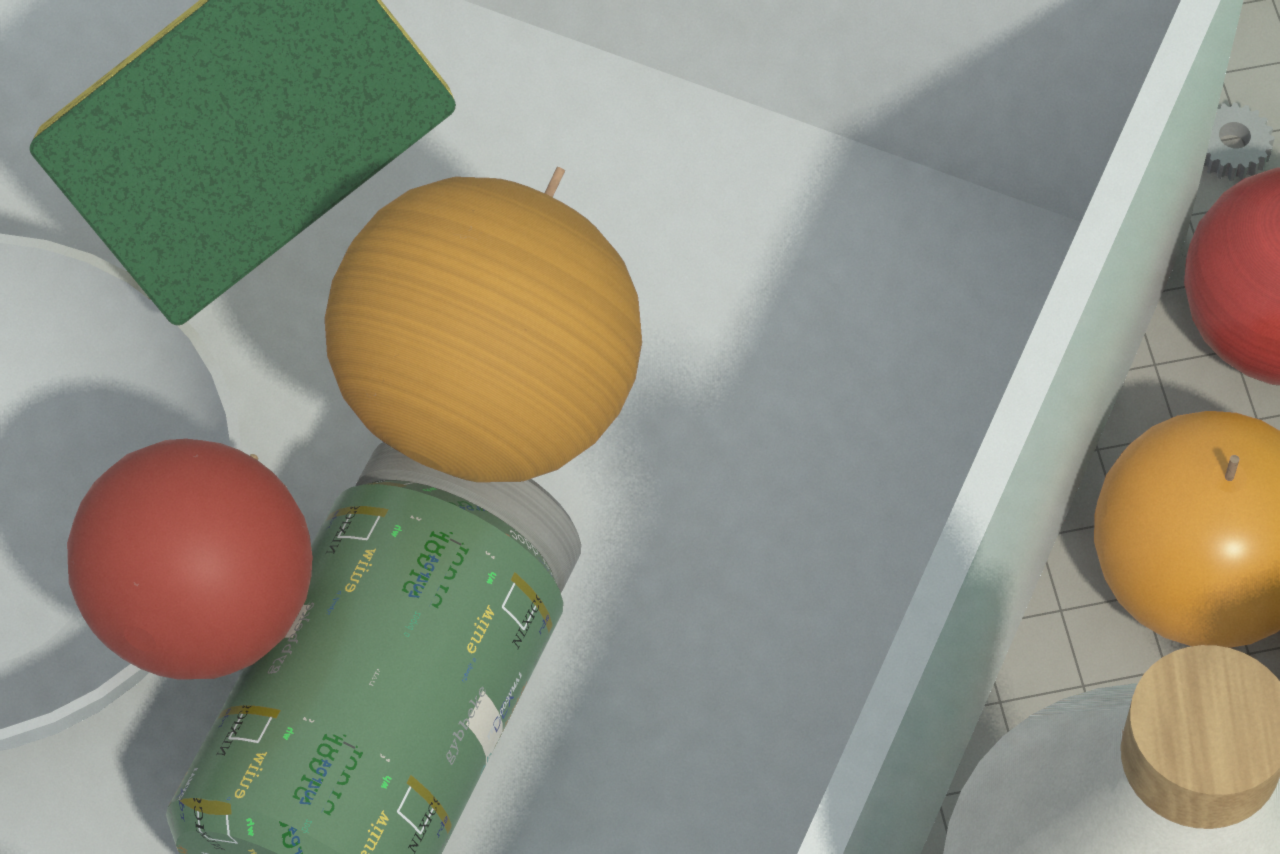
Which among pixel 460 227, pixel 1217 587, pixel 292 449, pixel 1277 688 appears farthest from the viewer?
pixel 292 449

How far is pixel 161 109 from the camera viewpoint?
3.120 feet

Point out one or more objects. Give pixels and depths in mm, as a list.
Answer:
- jar (385, 671): 913 mm
- gear (1246, 131): 1078 mm

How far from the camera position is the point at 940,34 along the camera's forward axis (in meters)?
1.015

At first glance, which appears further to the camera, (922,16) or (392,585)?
(922,16)

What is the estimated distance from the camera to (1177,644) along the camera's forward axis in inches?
39.34

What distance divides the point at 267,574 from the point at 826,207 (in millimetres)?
252

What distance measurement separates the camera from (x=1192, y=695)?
2.132 feet

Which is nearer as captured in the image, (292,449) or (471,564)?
(471,564)

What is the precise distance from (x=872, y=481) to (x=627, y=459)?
0.071 meters

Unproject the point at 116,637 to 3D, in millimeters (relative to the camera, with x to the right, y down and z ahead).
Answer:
(-133, 54, 900)

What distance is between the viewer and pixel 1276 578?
0.955 metres

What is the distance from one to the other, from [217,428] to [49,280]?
0.070m

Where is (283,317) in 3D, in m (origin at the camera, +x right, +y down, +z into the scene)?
(-0.106, -0.032, 1.050)

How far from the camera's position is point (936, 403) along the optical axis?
1034 mm

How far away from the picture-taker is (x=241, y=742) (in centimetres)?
90.8

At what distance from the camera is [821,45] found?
41.13 inches

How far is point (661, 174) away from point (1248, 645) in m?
0.228
